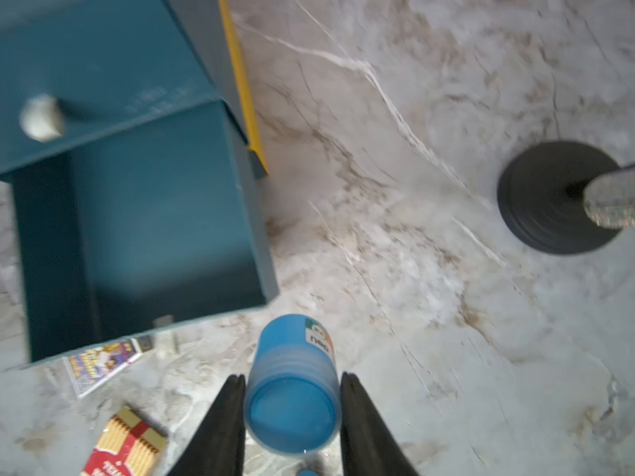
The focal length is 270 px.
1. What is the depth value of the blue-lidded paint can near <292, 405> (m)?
0.088 metres.
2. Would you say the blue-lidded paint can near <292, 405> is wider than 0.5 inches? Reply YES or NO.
YES
